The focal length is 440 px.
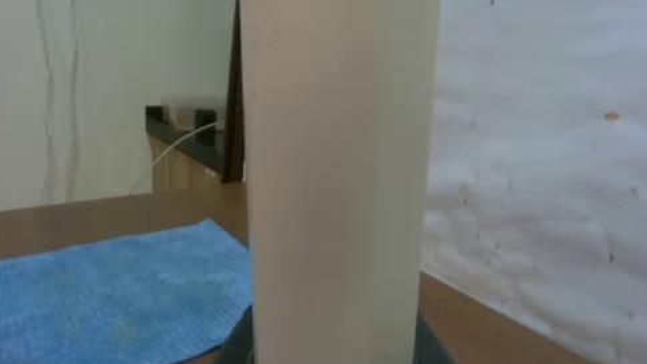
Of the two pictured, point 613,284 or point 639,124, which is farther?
point 613,284

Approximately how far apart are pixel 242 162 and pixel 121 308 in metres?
0.58

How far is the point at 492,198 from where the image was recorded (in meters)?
0.52

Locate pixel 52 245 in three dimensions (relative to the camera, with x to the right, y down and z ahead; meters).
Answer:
(-0.374, 0.087, 0.602)

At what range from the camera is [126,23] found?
1495 millimetres

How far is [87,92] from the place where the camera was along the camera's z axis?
4.831ft

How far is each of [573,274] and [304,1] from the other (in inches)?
19.65

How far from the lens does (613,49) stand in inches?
16.34

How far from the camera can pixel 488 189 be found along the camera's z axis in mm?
528

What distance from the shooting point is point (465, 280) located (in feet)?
1.85

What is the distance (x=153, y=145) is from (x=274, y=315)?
65.63 inches

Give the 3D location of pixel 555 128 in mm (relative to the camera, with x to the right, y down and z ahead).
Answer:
(250, -58, 461)

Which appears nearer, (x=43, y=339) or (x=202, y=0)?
(x=43, y=339)

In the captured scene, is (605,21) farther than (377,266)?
Yes

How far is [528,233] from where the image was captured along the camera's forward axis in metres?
0.49

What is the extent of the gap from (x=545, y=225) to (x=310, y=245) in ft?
1.59

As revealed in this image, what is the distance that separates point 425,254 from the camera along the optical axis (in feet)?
2.01

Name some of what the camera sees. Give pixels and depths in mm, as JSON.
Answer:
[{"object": "cloth", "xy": [105, 312], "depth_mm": 463}, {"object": "pipette", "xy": [338, 161], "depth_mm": 58}]
